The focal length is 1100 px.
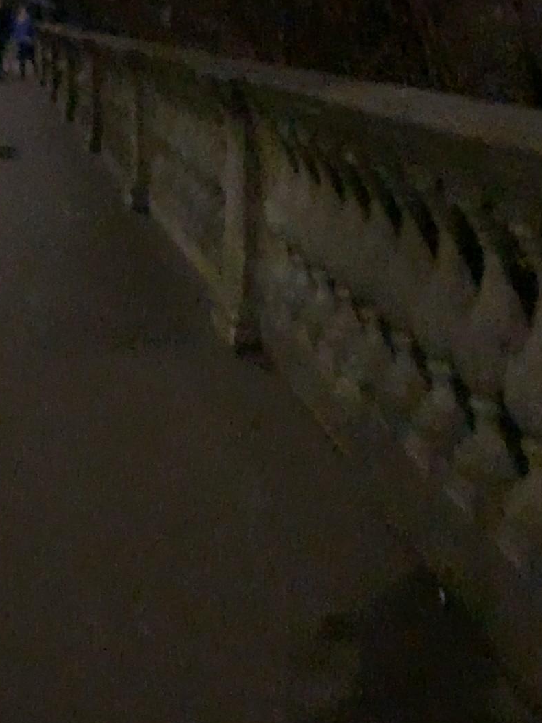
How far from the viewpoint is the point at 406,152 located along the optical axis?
255 cm

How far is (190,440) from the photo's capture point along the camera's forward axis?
3.51 m

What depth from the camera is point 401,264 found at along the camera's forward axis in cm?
298

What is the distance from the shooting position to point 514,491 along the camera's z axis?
7.86 ft

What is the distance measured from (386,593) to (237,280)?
2.12m

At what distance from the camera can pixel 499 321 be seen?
2.41 m

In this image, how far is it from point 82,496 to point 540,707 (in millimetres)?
1463

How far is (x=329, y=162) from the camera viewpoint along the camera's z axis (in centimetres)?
339

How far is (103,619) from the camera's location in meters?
2.53

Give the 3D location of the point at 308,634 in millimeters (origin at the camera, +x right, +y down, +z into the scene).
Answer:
(81, 586, 2469)

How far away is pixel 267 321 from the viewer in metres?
4.16

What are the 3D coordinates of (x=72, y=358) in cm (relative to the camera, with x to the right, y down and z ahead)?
(-77, -1, 429)

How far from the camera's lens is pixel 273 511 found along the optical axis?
3033mm

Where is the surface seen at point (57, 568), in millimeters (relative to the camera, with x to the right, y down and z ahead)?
(-524, 503, 2755)
